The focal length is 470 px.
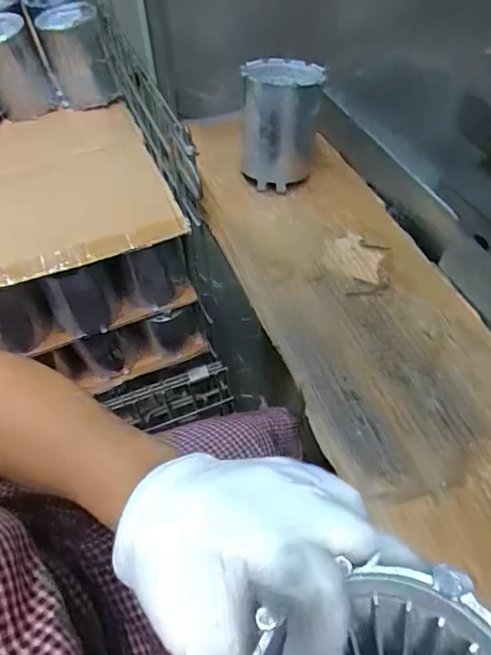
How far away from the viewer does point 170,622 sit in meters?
0.191

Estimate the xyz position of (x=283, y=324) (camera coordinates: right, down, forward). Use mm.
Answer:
(37, -3, 462)

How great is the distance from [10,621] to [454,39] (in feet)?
4.082

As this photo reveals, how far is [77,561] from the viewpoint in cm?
41.6

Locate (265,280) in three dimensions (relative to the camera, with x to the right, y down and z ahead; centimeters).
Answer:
(2.2, -5.0, 49.7)

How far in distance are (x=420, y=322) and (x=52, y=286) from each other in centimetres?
42.4

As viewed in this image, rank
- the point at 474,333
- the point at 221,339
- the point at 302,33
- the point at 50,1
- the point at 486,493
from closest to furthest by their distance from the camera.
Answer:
the point at 486,493, the point at 474,333, the point at 50,1, the point at 302,33, the point at 221,339

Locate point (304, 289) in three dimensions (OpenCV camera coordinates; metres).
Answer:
(0.061, -0.038, 0.484)

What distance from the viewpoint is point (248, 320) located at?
1412 millimetres

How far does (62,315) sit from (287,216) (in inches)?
12.34

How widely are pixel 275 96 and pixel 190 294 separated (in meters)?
0.292

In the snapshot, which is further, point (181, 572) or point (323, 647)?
point (181, 572)

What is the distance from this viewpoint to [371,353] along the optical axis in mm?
446

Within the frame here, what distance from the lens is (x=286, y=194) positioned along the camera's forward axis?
1.906 ft

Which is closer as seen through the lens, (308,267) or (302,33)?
(308,267)

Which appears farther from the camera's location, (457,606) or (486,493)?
(486,493)

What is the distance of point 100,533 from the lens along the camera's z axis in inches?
17.28

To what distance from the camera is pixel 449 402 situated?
418 millimetres

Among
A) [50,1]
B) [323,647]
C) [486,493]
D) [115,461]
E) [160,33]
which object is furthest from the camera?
[160,33]

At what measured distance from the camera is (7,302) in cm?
58.8

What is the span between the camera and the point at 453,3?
0.945 m

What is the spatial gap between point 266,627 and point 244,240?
17.12 inches

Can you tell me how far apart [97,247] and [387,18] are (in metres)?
0.793
